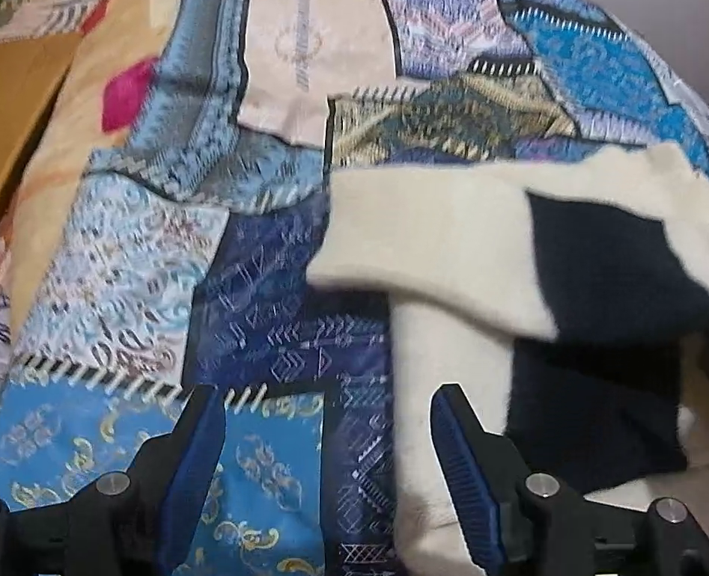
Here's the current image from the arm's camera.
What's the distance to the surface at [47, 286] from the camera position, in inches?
about 8.8 in
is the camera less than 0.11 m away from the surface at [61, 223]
no
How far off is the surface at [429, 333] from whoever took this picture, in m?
about 0.194 m
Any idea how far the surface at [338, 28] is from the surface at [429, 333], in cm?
about 41.2 cm
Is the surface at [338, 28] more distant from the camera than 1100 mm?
no
